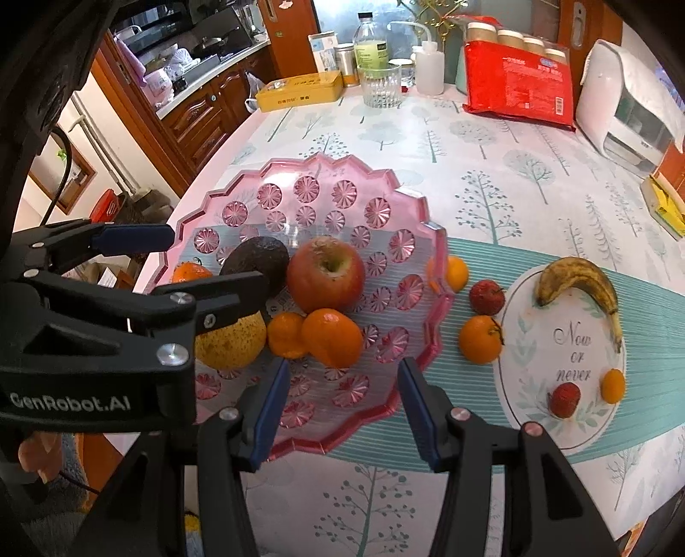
Input: From the camera's point of view, how much farther is the spot at (x=188, y=128) than the spot at (x=415, y=220)? Answer in inches.
Output: about 30.2 inches
Input: From the camera's point of view, how much farther is the spot at (x=502, y=380) than the spot at (x=493, y=438)? Answer in inches.
Output: about 5.2 inches
Input: From the camera's point of view, how much farther is the spot at (x=186, y=105) than the spot at (x=290, y=471)? Answer in inches.
Output: about 27.7 inches
Input: How far away does the spot at (x=135, y=178) sit from the point where this was shot? Answer in inches.
Output: about 37.0 inches
Input: What's the as-the-crow-flies distance from the spot at (x=290, y=471) to the spot at (x=415, y=220)? Answer in inches.
Output: about 9.4 inches
Input: How far is the spot at (x=493, y=438) to the spot at (x=135, y=178)? Answer in inches.
Output: about 62.0 inches
